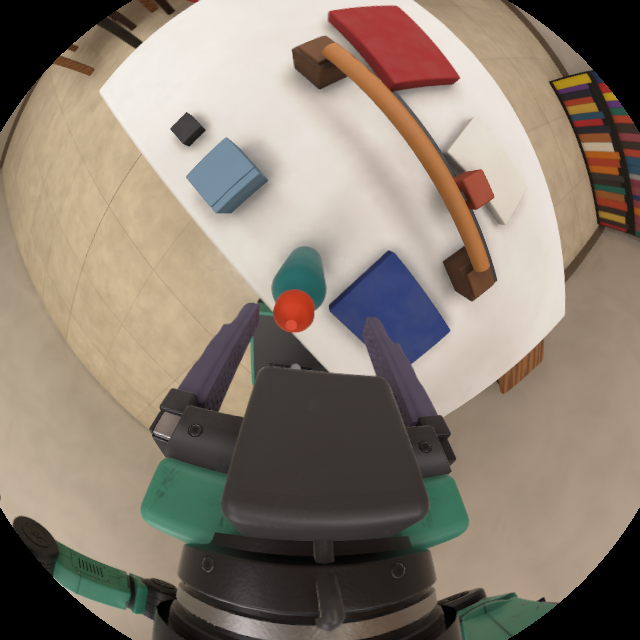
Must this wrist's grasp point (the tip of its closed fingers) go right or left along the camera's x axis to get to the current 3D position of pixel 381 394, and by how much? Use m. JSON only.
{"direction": "right", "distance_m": 0.019}

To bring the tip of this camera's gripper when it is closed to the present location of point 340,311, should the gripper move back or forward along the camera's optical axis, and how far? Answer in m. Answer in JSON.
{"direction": "forward", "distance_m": 0.188}

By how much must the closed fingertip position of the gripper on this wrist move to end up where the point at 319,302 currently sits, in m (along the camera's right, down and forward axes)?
(0.005, -0.016, 0.041)

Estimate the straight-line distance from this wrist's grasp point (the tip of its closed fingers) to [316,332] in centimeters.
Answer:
23.7

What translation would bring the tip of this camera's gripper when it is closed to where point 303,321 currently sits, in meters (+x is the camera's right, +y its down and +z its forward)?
(-0.006, 0.001, -0.007)

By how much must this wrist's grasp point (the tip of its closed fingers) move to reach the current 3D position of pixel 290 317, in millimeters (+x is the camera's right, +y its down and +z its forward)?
(-15, -2, -15)

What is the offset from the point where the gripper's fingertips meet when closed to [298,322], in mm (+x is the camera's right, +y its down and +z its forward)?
(-9, 2, -13)

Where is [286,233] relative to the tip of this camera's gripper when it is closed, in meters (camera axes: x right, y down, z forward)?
(-0.046, -0.135, 0.159)

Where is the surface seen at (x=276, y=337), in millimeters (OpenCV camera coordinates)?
(-193, 78, 979)

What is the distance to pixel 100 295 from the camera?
3.569 feet

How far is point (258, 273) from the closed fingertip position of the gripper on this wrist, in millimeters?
222

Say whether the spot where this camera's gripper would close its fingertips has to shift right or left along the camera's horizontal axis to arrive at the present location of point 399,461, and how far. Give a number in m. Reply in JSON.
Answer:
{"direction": "right", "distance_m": 0.019}

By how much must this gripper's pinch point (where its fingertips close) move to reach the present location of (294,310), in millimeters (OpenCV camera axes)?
(-12, -7, -11)

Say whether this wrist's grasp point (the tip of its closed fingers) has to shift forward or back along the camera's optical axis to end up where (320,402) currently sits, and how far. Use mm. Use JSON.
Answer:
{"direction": "back", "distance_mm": 127}

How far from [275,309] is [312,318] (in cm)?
2.9

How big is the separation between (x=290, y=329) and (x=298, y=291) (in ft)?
0.108

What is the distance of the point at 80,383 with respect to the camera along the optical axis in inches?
49.41

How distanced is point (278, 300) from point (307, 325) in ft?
0.094

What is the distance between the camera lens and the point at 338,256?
34.6 centimetres

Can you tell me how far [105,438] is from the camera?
1.227 meters
